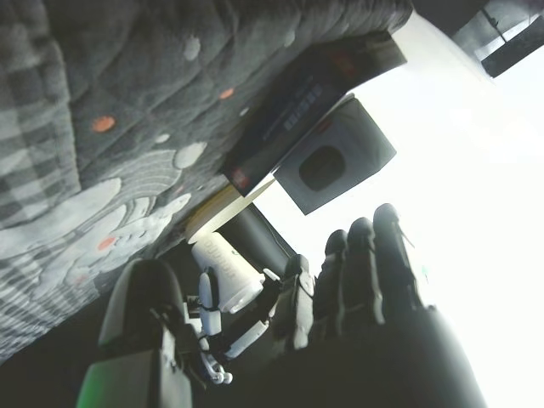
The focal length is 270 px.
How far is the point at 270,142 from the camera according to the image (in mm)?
217

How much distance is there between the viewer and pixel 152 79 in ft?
0.308

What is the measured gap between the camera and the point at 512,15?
1.792 metres

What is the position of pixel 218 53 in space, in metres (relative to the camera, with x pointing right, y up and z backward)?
(-0.029, 0.063, -0.107)

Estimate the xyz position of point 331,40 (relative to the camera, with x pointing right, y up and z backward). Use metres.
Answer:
(0.028, 0.110, -0.173)

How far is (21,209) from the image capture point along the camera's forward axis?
0.334 ft

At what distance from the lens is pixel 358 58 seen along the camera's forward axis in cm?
18.3

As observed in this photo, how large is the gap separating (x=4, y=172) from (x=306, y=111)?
157 millimetres

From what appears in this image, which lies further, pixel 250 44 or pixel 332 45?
pixel 332 45

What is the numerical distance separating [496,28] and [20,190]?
2728 millimetres

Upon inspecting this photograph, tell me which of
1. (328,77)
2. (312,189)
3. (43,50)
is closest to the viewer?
(43,50)

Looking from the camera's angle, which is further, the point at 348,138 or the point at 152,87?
the point at 348,138

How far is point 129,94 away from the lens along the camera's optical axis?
9.3 cm

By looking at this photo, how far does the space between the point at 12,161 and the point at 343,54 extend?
0.584 feet

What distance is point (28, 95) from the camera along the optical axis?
68 millimetres

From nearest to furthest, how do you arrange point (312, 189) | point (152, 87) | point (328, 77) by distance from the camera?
1. point (152, 87)
2. point (328, 77)
3. point (312, 189)

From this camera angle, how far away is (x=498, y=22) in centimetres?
185.0

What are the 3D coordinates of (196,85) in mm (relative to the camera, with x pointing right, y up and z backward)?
(-40, 52, -113)

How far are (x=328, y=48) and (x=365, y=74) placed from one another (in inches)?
1.24

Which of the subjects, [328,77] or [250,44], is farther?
[328,77]

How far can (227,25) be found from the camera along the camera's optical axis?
10.2 centimetres

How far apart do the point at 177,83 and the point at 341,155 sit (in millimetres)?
137

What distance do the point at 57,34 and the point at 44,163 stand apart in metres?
0.048
